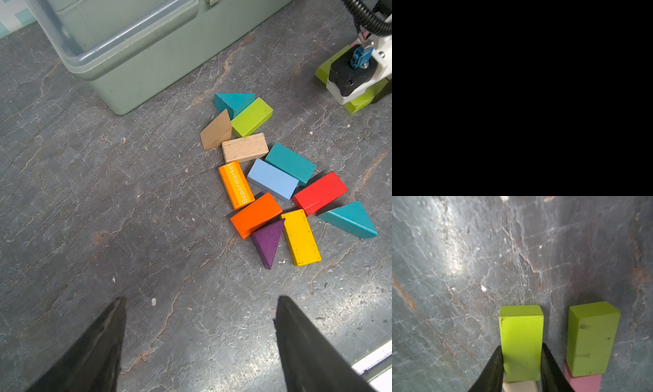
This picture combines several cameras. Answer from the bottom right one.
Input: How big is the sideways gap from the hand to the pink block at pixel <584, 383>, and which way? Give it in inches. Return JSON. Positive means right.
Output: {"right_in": 2.3}
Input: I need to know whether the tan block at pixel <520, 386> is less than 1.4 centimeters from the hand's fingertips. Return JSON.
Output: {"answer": false}
